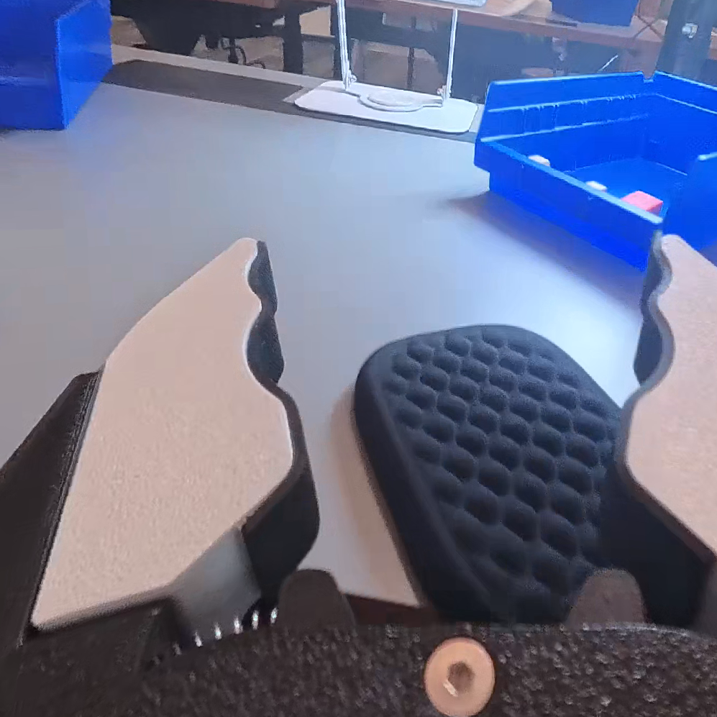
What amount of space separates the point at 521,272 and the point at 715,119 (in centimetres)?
36.6

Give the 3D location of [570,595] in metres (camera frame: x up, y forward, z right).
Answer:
(-0.082, 0.209, 0.077)

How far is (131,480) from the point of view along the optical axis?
0.263 feet

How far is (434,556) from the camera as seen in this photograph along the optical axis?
0.228 meters

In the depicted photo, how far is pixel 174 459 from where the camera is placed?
0.268ft

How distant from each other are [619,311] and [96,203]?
405 mm

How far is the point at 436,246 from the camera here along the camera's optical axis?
0.448 meters

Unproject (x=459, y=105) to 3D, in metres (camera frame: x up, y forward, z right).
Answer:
(0.362, 0.769, 0.144)

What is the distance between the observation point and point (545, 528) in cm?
23.0

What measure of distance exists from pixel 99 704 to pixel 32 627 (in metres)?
0.012

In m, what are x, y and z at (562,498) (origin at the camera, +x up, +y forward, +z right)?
(-0.056, 0.240, 0.086)

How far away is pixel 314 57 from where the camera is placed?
350.3 centimetres

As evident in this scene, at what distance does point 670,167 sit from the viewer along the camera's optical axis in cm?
62.1

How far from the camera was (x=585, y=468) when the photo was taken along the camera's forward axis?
0.824ft

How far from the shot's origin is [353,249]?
43.6 cm

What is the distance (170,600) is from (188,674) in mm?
12
